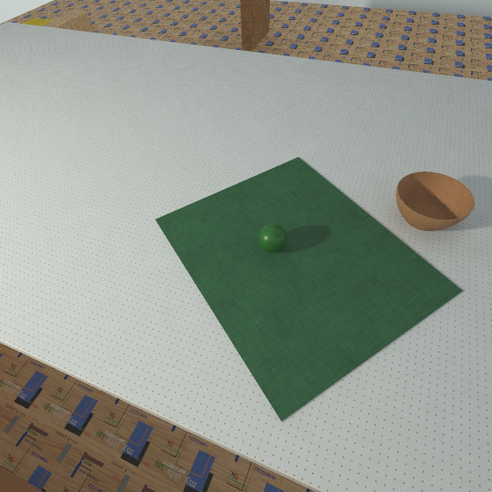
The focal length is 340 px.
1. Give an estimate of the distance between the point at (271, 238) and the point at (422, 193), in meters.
0.276 metres
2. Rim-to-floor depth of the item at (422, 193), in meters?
0.044 metres
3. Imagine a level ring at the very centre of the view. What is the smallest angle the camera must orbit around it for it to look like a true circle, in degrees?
39°
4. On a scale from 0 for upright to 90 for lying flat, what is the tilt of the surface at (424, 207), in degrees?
90°
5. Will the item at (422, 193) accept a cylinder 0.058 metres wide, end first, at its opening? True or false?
true
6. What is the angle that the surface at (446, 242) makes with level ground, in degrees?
0°
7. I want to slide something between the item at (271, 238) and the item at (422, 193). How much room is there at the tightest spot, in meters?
0.176 metres
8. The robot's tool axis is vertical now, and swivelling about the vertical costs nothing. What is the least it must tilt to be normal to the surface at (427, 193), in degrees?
57°
